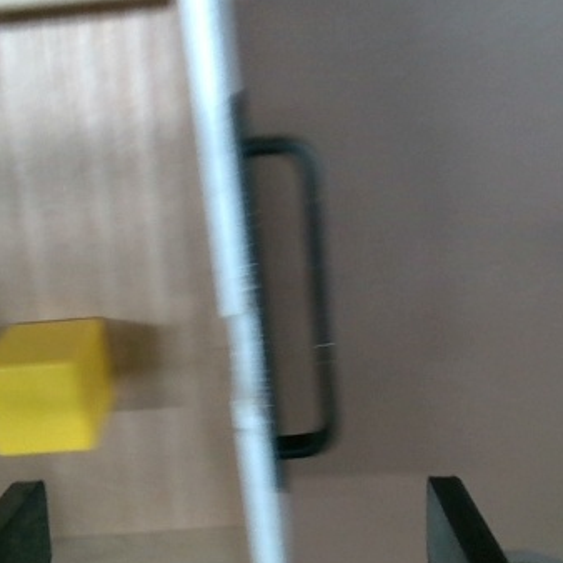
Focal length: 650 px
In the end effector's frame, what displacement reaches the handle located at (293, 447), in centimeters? right: 1.9 centimeters; down: 6.1 centimeters; forward: 16.7 centimeters
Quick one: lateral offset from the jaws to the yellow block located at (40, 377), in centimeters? left: 9.5 centimeters
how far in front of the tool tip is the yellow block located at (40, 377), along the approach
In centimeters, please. 12.4 centimeters
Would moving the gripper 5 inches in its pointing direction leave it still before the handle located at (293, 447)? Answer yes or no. yes
